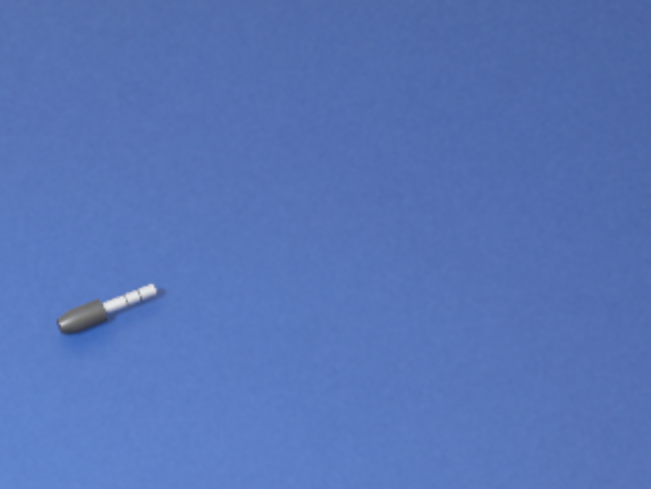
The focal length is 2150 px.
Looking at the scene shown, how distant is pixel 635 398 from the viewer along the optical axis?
3.387 feet

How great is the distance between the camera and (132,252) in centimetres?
114.9

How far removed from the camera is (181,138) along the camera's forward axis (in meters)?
1.222

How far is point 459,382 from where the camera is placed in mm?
1052
